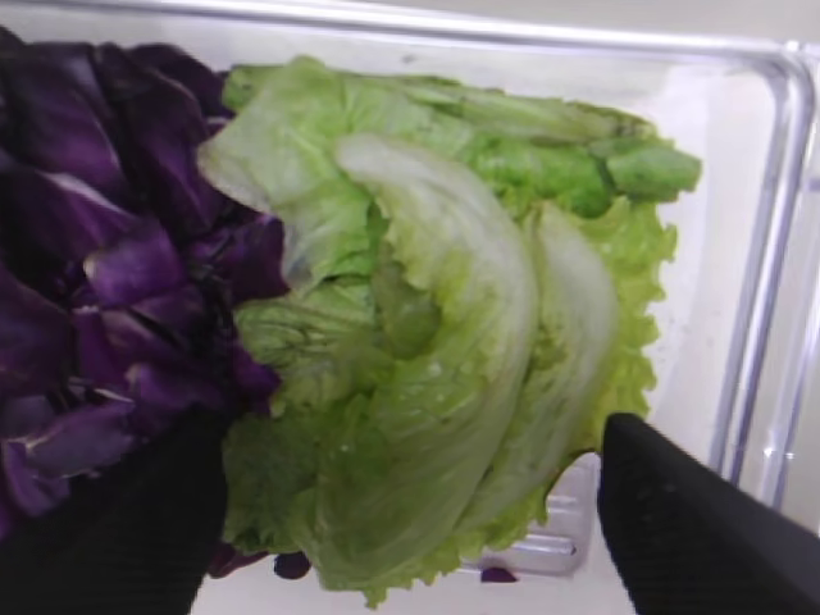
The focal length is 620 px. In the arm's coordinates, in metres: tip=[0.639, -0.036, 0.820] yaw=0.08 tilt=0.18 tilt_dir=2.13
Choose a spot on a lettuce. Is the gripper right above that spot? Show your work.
Lettuce: at (423, 372)
Going straight down, the gripper lands at: (414, 447)
Error right in the image ≈ 0.001 m
Error up in the image ≈ 0.015 m
Image right, in the arm's axes = (cos(yaw), sin(yaw)) = (cos(0.08), sin(0.08)) = (0.997, 0.080)
Image up, in the arm's axes = (-sin(yaw), cos(yaw)) = (-0.080, 0.997)
Move = error right × image right + error up × image up = 0.001 × (0.997, 0.080) + 0.015 × (-0.080, 0.997) = (0.000, 0.015) m
Target = tip + move = (0.639, -0.036) + (0.000, 0.015) = (0.639, -0.021) m
Distance to move = √(0.000² + 0.015²) = 0.015 m
Lined up (within 0.02 m)? 0.015 < 0.02, so yes
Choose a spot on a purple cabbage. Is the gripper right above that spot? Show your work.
Purple cabbage: at (104, 256)
Going straight down, the gripper lands at: (414, 447)
Error right in the image ≈ -0.065 m
Error up in the image ≈ 0.035 m
Image right, in the arm's axes = (cos(yaw), sin(yaw)) = (cos(0.08), sin(0.08)) = (0.997, 0.080)
Image up, in the arm's axes = (-sin(yaw), cos(yaw)) = (-0.080, 0.997)
Move = error right × image right + error up × image up = -0.065 × (0.997, 0.080) + 0.035 × (-0.080, 0.997) = (-0.068, 0.030) m
Target = tip + move = (0.639, -0.036) + (-0.068, 0.030) = (0.571, -0.006) m
Distance to move = √((-0.068)² + 0.030²) = 0.074 m
Lined up (within 0.02 m)? 0.074 ≥ 0.02, so no
